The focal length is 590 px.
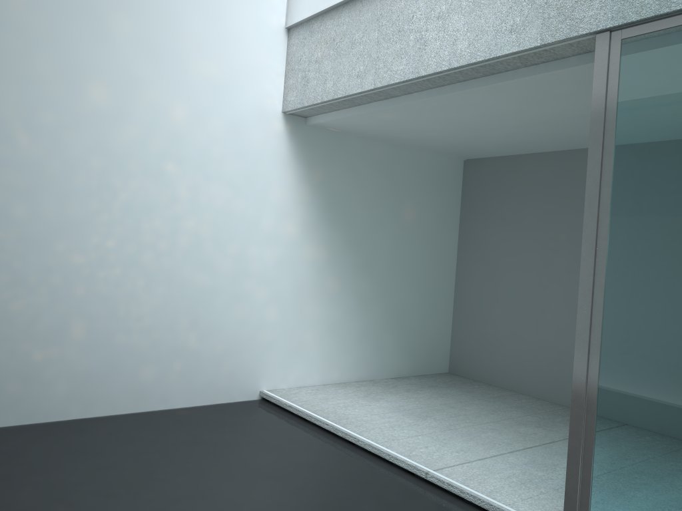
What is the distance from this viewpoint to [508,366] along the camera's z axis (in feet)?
16.4

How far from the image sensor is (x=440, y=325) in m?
5.43

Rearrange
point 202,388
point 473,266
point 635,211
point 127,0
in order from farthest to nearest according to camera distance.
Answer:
point 473,266 > point 202,388 > point 127,0 > point 635,211

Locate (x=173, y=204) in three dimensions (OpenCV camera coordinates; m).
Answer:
(-1.10, -0.20, 3.87)

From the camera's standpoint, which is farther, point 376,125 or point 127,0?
point 376,125

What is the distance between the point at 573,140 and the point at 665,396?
2.62m

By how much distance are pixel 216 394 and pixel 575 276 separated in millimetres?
2829

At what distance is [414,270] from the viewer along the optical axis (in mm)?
5208

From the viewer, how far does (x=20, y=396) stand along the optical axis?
11.0 ft

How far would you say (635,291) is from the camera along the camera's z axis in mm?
2222

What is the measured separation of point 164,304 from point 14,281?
0.88 meters

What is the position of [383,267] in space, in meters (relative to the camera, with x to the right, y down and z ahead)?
(0.36, 0.27, 4.98)

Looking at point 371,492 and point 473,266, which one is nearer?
point 371,492

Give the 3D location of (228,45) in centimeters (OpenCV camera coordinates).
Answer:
(-77, -131, 407)

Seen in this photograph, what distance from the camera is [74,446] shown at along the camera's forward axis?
122 inches

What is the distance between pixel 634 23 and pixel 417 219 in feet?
9.95

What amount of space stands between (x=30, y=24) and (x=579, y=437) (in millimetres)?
3498

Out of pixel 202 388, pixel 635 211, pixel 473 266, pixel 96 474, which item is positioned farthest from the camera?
pixel 473 266

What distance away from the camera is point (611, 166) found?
2327 mm

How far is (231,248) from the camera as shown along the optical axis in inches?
162

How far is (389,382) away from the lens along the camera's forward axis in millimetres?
4915

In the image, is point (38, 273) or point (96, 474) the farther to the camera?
point (38, 273)

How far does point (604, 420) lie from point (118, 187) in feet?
9.64
